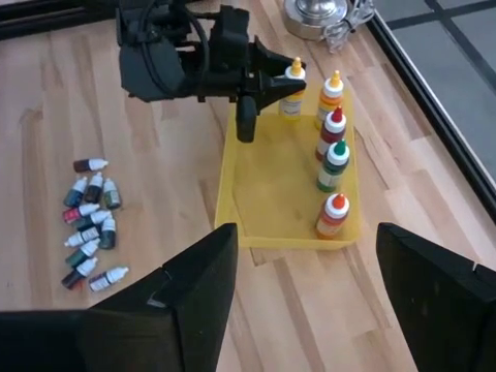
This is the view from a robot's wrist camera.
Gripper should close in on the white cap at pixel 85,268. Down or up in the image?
down
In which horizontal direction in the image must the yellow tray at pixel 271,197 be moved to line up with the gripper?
right
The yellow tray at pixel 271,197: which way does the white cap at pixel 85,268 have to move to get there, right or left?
right
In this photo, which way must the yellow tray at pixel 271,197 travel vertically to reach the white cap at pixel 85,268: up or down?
down
